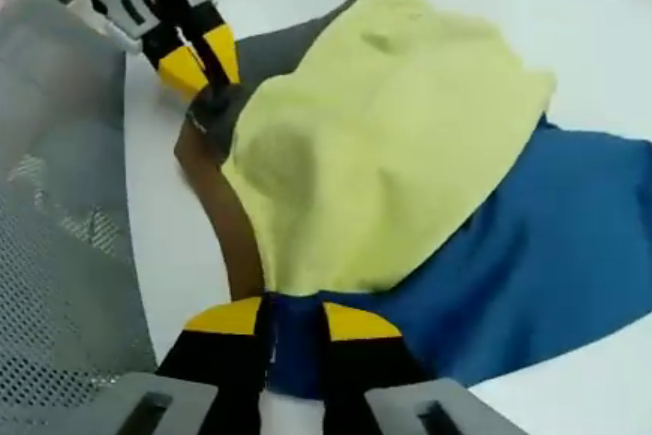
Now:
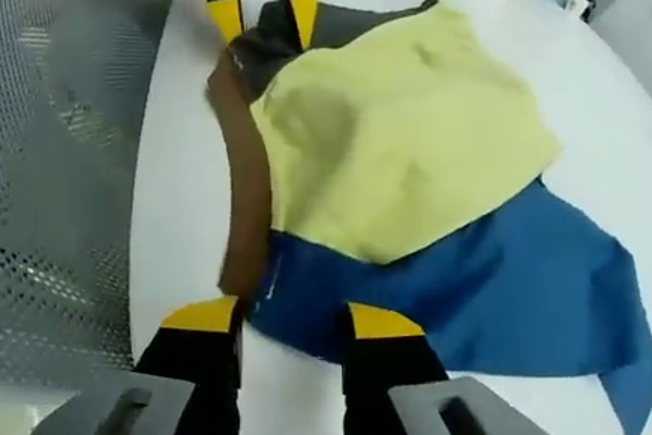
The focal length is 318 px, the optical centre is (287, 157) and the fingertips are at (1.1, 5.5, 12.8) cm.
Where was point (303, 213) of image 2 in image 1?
[292, 265]
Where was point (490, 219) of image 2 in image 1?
[499, 195]
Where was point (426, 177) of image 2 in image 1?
[410, 176]
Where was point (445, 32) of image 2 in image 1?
[389, 8]
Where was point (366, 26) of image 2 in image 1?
[311, 36]
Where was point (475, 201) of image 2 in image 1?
[474, 184]
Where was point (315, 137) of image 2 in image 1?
[286, 181]
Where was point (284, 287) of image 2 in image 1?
[286, 347]
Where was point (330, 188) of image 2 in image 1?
[311, 226]
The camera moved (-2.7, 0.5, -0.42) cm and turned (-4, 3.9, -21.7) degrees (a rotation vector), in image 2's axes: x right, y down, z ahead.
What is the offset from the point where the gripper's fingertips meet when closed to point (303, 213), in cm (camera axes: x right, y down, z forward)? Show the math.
Same point in image 1: (292, 265)
Lens distortion: small
With the camera's turn undone = (292, 265) rotated by (4, -3.9, 21.7) degrees = (235, 232)
Shift in x = 235 - 303 = -68 px
Pixels from centre = 235 - 287 = -52 px
Depth = (focal length × move right - pixels from centre × move ahead) / shift = (318 × (-2.7) - (-52) × (-0.42)) / (-68) = (-858.6 - 21.84) / (-68) = -880.44 / (-68) = 12.9 cm
Right of the camera = (x - centre x) × depth / focal length = (303 - 287) × 12.9 / 318 = 0.6 cm
Down from the camera = (y - centre y) × depth / focal length = (213 - 157) × 12.9 / 318 = 2.3 cm
Offset = (right, down, depth) - fingertips = (0.6, 2.3, 12.9) - (1.1, 5.5, 12.8) = (-0.5, -3.2, 0.1) cm
Between the fingers? no
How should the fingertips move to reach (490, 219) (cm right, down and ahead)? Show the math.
Same point in image 1: (499, 195)
Lens distortion: too large to triangulate
Estimated depth ≈ 13.9 cm
Right of the camera ≈ 10.6 cm
Down from the camera ≈ 3.2 cm
Offset = (right, down, depth) - fingertips = (10.6, 3.2, 13.9) - (1.1, 5.5, 12.8) = (9.5, -2.3, 1.1) cm
Between the fingers? no
